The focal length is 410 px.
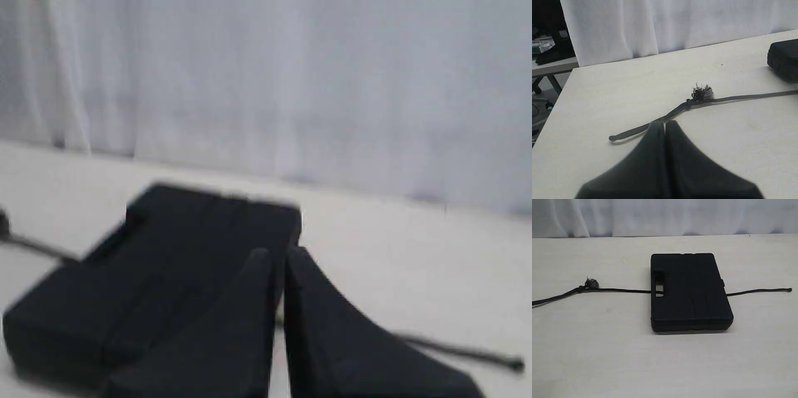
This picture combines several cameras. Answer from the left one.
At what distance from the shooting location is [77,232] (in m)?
0.534

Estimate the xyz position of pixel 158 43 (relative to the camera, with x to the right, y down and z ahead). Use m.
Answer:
(-0.179, -0.234, 0.691)

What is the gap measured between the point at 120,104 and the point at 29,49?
189mm

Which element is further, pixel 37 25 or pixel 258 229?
pixel 37 25

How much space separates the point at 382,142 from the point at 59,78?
1.903 ft

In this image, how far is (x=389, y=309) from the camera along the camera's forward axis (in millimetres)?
437

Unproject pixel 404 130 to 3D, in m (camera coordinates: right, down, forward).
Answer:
(0.218, -0.081, 0.643)

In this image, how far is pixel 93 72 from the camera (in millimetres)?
742

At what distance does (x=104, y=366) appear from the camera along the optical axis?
1.041 ft

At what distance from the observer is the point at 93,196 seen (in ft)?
2.059

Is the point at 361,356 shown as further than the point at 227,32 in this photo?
No

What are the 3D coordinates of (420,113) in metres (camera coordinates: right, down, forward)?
(0.238, -0.105, 0.627)

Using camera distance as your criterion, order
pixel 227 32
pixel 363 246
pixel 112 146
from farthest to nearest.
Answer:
1. pixel 112 146
2. pixel 227 32
3. pixel 363 246

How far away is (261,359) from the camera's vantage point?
6.2cm

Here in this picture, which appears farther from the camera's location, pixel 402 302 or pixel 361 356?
pixel 402 302

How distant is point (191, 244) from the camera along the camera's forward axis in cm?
42.7

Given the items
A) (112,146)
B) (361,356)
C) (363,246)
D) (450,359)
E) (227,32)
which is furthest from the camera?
(112,146)

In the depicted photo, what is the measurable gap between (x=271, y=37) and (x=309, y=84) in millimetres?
94

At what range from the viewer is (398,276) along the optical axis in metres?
0.493

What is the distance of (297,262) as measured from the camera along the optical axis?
10.3cm

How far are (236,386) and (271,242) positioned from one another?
15.56 inches

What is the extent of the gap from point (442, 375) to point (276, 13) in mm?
633

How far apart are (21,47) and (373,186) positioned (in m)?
0.676
